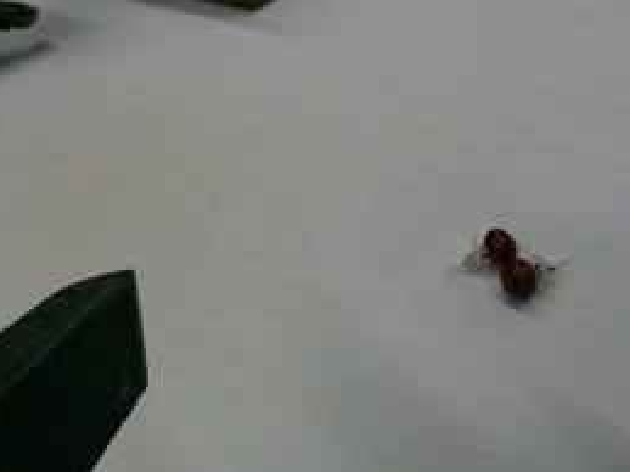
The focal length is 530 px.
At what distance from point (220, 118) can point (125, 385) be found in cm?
18.9

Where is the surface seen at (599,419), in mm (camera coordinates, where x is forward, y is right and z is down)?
(115, 65, 42)

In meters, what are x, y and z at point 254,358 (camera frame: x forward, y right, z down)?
(0.153, -0.017, 0.035)

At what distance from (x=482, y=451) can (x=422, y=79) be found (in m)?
0.167

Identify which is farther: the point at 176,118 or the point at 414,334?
the point at 176,118

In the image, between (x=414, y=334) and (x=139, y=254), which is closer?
(x=414, y=334)

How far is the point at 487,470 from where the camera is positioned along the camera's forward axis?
11.4 cm

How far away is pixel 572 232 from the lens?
0.505 feet

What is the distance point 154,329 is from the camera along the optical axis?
0.170 meters

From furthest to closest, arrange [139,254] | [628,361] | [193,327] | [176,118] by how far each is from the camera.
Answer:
[176,118] > [139,254] > [193,327] > [628,361]

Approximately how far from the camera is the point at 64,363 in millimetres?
68

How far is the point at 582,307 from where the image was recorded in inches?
5.35

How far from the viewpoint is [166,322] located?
171 millimetres

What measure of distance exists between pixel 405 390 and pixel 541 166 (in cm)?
9.4

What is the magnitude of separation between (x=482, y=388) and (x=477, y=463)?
0.062 feet

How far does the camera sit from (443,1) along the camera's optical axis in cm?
28.2

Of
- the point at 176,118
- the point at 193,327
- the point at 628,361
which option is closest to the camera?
the point at 628,361

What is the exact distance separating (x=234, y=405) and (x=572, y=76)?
17.9 cm

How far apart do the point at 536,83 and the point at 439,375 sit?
0.137 m

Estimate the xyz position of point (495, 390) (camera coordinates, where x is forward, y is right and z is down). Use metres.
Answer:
(0.126, 0.044, 0.038)

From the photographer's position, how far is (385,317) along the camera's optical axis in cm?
15.0

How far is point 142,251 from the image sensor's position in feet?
0.653

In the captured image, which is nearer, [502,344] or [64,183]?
[502,344]
